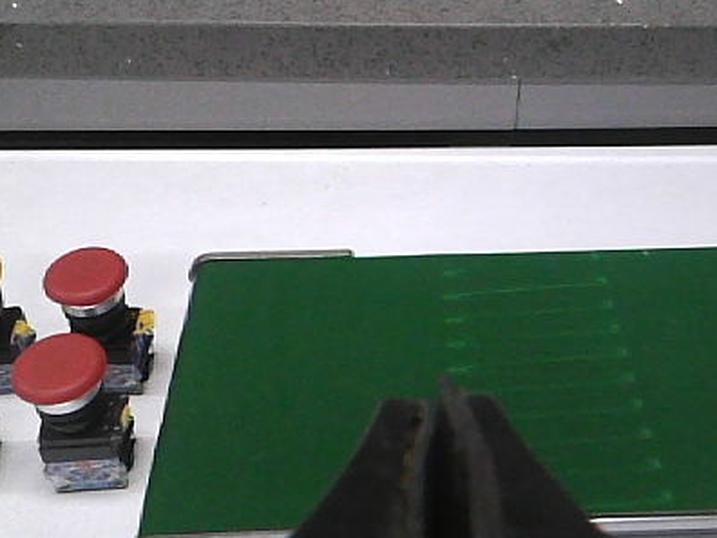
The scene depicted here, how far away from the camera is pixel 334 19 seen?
0.567m

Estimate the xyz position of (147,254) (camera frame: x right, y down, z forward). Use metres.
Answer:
(-0.128, -0.009, 0.557)

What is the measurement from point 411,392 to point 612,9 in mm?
321

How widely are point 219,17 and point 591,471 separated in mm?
376

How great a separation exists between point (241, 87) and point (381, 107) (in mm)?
95

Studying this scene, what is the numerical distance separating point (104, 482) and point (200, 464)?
0.091 meters

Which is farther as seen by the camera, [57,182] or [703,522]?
[57,182]

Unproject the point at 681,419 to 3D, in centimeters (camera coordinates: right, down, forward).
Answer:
(13.4, 6.3, 36.2)

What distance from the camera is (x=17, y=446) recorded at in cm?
45.5

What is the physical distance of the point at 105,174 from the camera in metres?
0.619

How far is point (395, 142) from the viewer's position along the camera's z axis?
63.6 centimetres

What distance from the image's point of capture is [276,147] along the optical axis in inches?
25.22

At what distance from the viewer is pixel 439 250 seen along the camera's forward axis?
0.548 m

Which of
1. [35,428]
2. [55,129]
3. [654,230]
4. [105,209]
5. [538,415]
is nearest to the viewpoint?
[538,415]

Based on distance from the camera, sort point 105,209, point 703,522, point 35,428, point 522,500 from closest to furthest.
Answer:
point 522,500, point 703,522, point 35,428, point 105,209

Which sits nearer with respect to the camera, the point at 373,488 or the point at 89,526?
the point at 373,488

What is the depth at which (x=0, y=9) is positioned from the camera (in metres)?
0.587

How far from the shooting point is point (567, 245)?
0.545 m

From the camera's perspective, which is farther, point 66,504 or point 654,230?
point 654,230

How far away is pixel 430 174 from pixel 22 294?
10.39 inches

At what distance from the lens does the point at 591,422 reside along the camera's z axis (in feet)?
1.193

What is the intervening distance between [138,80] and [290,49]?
10.7 centimetres

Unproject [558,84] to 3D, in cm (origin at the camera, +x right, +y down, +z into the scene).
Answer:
(13.5, -12.5, 59.0)
